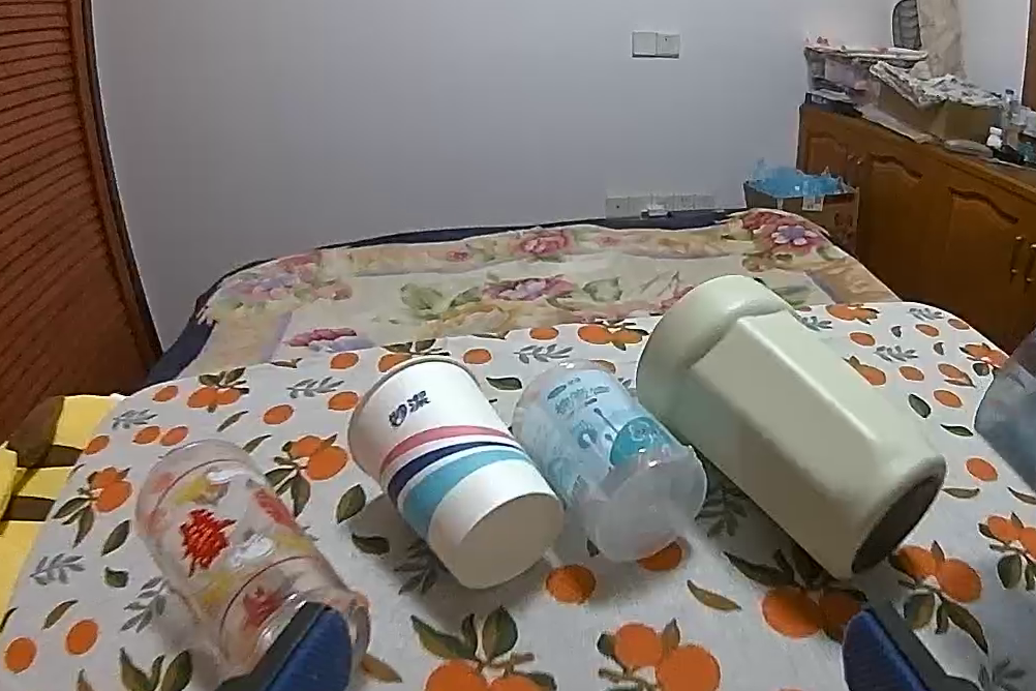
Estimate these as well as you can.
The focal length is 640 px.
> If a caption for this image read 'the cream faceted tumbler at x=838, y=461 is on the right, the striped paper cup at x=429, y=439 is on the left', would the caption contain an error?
no
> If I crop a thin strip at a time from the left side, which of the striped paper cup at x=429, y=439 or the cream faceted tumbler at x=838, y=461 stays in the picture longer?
the cream faceted tumbler
